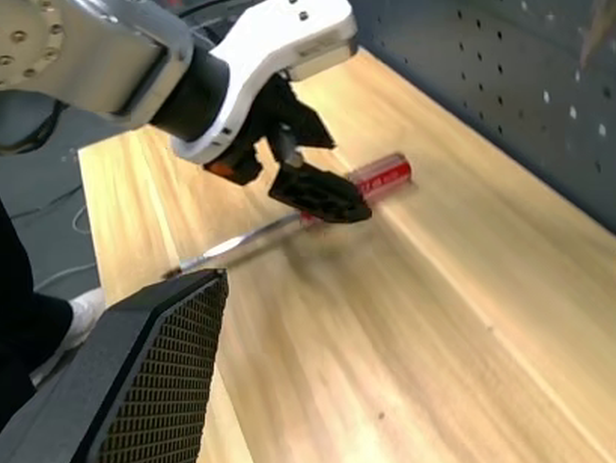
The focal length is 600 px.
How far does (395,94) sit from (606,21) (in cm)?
28.5

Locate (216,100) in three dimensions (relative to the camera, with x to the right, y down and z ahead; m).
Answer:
(-0.046, -0.067, 0.307)

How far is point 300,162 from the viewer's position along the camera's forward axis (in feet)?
1.121

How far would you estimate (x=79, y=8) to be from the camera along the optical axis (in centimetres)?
24.9

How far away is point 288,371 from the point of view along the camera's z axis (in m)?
0.319

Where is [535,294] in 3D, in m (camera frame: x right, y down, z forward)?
(0.126, 0.035, 0.318)

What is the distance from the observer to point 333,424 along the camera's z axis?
28.7 centimetres

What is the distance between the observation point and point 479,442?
0.860ft

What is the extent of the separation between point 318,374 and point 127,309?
0.793 feet

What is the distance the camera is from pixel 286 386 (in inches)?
12.27

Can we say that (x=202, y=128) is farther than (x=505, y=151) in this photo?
No

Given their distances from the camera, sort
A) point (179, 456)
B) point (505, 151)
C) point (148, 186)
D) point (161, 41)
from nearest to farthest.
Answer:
point (179, 456)
point (161, 41)
point (505, 151)
point (148, 186)

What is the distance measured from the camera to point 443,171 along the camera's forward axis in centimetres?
42.3

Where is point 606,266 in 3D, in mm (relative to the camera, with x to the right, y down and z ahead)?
(168, 20, 319)

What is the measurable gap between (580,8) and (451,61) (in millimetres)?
166

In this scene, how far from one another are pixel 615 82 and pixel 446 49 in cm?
18.3

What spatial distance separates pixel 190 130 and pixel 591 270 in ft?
0.762

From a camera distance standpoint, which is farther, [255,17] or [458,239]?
[458,239]

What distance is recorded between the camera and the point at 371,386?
11.77 inches

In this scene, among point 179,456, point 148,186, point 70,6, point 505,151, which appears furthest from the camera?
point 148,186

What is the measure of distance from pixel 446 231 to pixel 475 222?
0.065ft

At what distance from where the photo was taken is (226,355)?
1.111 feet

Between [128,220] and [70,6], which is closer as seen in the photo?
[70,6]
